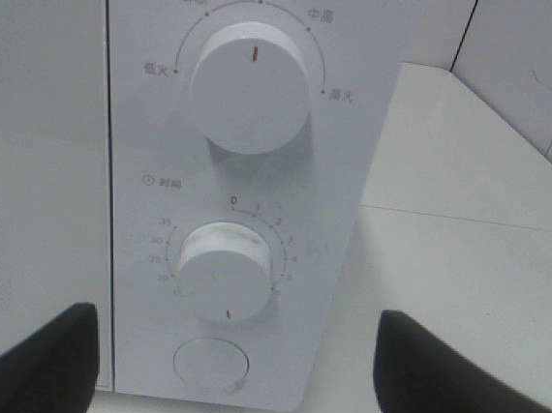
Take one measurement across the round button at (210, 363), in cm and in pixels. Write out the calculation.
Actual size ≈ 3.5 cm
Edges: (173, 359), (248, 368)
Size in the image = √((248 − 173)² + (368 − 359)²) = 76 px
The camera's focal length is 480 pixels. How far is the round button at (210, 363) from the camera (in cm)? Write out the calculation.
Depth = focal length × actual size ÷ size in the image = 480 × 3.5 ÷ 76 = 22.1 cm
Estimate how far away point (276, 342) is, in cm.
21.7
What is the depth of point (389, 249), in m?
0.404
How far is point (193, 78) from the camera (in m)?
0.140
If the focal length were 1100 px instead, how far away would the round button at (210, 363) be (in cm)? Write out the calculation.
Depth = focal length × actual size ÷ size in the image = 1100 × 3.5 ÷ 76 = 50.7 cm
